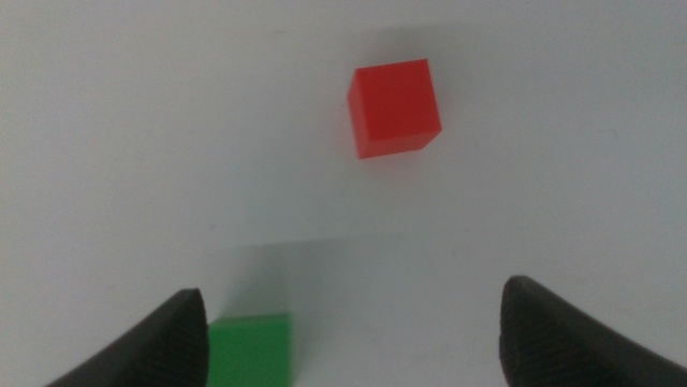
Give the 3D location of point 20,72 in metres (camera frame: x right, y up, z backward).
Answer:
(-0.230, 0.087, -0.341)

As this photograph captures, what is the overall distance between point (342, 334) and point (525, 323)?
0.790 ft

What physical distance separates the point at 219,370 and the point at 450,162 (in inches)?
8.20

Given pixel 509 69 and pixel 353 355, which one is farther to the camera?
pixel 509 69

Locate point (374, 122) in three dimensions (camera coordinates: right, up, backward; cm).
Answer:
(1.6, 4.7, -30.7)

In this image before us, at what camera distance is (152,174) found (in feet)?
1.105

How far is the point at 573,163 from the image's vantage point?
1.200 feet

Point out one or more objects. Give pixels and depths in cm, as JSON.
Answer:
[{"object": "red cube", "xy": [396, 108], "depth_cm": 30.8}, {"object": "green cube", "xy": [249, 346], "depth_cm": 27.6}]

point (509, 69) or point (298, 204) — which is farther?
point (509, 69)

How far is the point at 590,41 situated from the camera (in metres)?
0.385

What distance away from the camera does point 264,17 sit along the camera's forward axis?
362 millimetres

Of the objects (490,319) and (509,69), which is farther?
(509,69)

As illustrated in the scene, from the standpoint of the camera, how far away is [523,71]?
0.375m

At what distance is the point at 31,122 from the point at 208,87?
12.2cm

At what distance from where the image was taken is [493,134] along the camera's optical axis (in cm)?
36.3

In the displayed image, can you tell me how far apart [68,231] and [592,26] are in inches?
16.41

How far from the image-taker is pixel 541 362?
0.319 ft

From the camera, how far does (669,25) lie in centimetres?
39.4
